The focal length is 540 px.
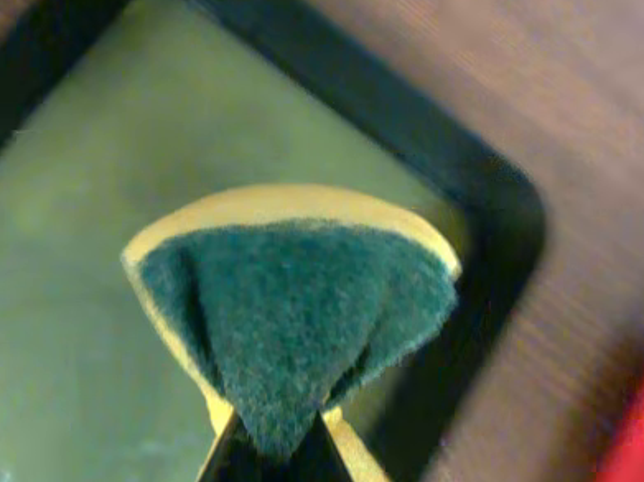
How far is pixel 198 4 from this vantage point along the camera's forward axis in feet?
0.682

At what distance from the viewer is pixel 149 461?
0.189m

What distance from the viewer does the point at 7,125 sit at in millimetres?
178

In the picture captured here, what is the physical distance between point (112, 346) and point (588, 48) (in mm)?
260

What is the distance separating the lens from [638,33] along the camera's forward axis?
11.11 inches

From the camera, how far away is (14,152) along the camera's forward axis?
0.605 feet

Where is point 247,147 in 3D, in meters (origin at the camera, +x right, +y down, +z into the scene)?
(-0.030, -0.037, 0.211)

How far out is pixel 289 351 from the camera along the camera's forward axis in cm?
7.8

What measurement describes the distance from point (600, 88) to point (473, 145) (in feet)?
0.383

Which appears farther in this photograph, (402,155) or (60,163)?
(402,155)

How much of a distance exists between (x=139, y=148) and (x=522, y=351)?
184 millimetres

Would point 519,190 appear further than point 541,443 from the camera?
No

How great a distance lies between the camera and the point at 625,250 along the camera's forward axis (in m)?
0.265

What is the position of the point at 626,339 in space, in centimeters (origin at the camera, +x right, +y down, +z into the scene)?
(14.2, 4.6, 26.0)

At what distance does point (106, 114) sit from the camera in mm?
196

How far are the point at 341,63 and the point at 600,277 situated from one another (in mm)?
161
